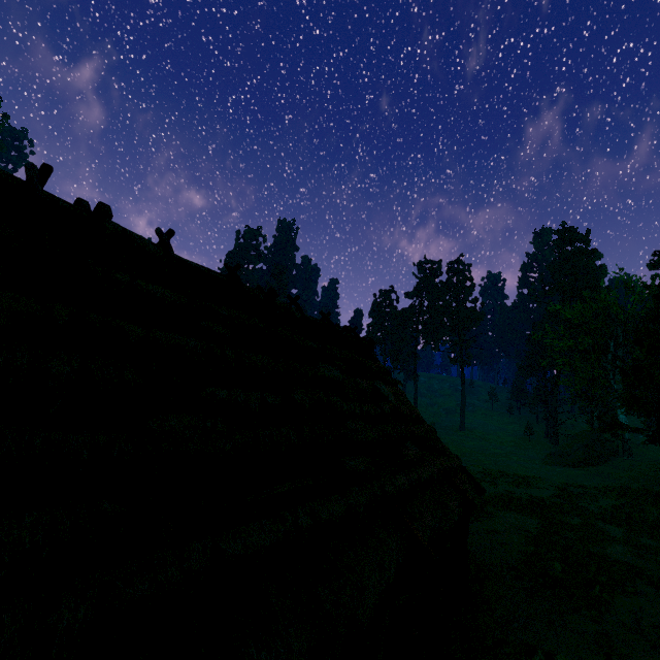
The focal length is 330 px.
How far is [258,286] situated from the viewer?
8.61 meters

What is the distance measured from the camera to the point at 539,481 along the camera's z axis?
98.9 feet

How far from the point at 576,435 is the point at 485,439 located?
18.4 m

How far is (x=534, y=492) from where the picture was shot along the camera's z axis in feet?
81.1

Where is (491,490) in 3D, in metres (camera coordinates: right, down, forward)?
(11.55, 11.47, 23.61)

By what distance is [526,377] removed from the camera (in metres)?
70.2

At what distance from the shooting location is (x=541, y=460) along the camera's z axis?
43.0 m

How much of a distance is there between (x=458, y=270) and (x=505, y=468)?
4619 cm

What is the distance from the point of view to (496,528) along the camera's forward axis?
14172 millimetres

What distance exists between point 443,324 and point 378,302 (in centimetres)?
1553

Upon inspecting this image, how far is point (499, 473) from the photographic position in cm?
3125

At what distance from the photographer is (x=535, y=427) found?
72562mm

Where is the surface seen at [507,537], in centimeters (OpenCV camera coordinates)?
(697, 814, 1293)

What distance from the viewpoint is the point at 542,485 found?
90.9 feet

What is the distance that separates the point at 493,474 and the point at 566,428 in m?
56.1

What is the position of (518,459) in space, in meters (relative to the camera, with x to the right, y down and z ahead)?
(23.94, 16.46, 41.97)
